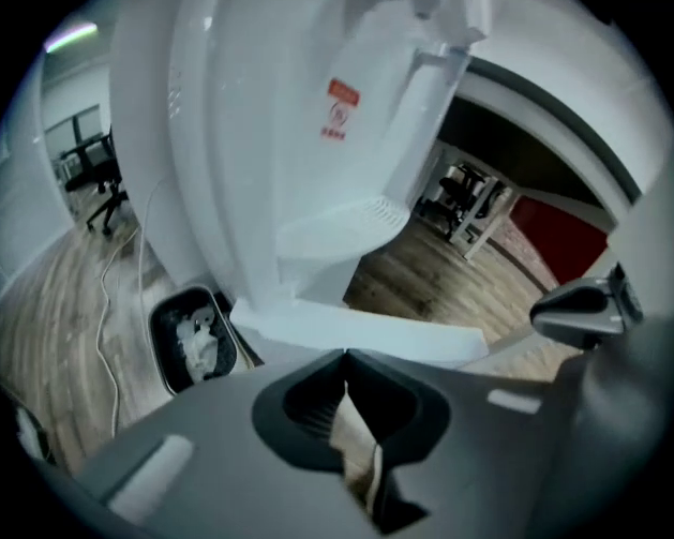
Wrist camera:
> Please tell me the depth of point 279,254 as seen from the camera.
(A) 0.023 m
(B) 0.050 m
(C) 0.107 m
(C)
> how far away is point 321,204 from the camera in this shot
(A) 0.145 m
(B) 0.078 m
(A)
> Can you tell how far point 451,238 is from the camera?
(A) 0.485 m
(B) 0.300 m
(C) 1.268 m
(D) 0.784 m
(C)
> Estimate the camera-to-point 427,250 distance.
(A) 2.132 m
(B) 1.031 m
(B)
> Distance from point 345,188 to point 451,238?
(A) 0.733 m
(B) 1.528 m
(B)
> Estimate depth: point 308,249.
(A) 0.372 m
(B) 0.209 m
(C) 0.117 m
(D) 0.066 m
(C)
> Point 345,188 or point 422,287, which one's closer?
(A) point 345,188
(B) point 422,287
(A)
